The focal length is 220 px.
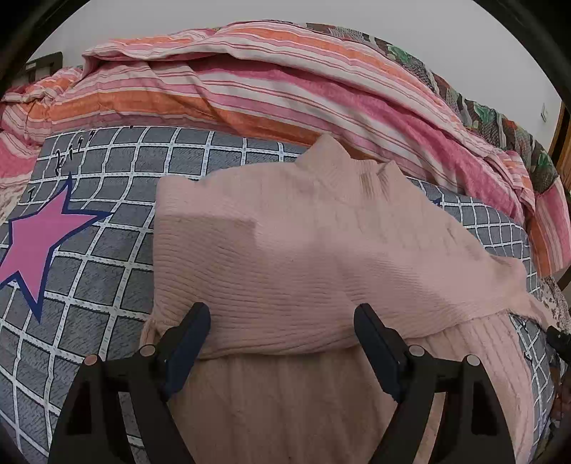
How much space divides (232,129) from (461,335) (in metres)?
0.337

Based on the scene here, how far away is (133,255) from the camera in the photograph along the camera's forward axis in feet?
0.455

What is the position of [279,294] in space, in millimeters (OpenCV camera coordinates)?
(-1, 27, 126)

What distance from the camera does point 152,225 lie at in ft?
0.544

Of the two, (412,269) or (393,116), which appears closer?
(412,269)

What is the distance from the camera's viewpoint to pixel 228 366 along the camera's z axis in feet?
0.318

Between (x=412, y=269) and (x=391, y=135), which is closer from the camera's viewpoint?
(x=412, y=269)

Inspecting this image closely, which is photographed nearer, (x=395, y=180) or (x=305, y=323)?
(x=305, y=323)

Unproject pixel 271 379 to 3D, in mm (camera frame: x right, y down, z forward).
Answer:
(-6, 66, 96)

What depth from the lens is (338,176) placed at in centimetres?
22.4

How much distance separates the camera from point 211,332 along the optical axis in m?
0.105

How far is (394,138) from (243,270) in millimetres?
275

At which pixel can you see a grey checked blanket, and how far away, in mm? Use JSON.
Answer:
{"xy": [107, 257], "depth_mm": 129}

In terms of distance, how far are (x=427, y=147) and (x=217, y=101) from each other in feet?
0.990

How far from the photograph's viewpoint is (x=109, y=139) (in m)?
0.183

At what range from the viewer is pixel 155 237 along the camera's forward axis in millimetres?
125

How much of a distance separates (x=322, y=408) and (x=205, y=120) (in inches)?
12.39

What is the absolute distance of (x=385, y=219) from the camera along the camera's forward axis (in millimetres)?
222

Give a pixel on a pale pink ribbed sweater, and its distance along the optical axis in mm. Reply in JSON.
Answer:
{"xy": [286, 243], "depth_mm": 157}
